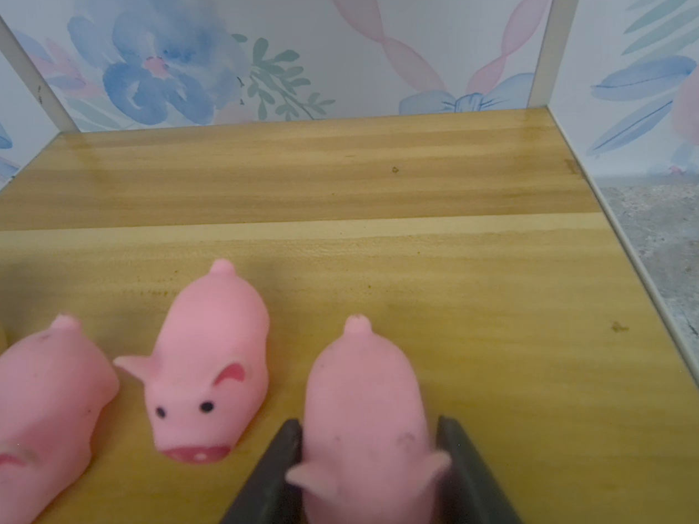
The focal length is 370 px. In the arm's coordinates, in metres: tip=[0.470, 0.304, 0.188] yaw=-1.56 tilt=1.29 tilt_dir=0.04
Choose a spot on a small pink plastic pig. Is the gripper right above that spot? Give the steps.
Small pink plastic pig: pixel (371, 468)
Where the gripper would land: (377, 439)
Offset right in the picture ≈ 0.001 m
Offset up in the picture ≈ -0.011 m
Picture right, in the arm's axes = (cos(yaw), sin(yaw)) = (cos(-1.56), sin(-1.56)) = (0.011, -1.000)
Picture up, in the arm's axes = (-sin(yaw), cos(yaw)) = (1.000, 0.011)
Move = offset right * picture right + offset up * picture up = 0.001 * (0.011, -1.000) + (-0.011) * (1.000, 0.011) = (-0.011, -0.001) m
New position = tip + move = (0.470, 0.304) + (-0.011, -0.001) = (0.459, 0.303) m
Distance to move = sqrt((-0.011)^2 + (-0.001)^2) = 0.011 m
Lined up (within 0.02 m)? 0.011 < 0.02, so yes
